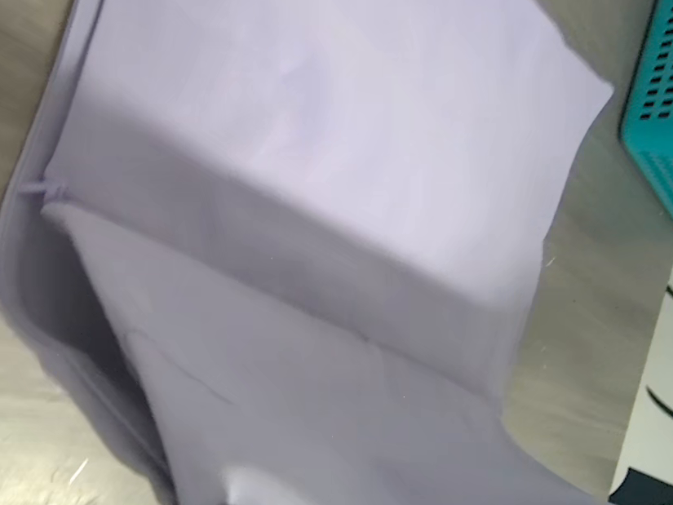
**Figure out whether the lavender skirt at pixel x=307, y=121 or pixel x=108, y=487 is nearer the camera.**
pixel x=108, y=487

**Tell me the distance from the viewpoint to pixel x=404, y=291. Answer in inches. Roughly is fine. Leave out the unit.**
14

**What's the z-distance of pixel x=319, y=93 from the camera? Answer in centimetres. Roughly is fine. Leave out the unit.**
27

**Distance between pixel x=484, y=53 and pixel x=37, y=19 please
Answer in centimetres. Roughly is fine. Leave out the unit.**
28

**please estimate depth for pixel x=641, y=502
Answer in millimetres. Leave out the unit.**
804

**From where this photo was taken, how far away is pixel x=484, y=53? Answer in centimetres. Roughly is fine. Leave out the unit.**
37

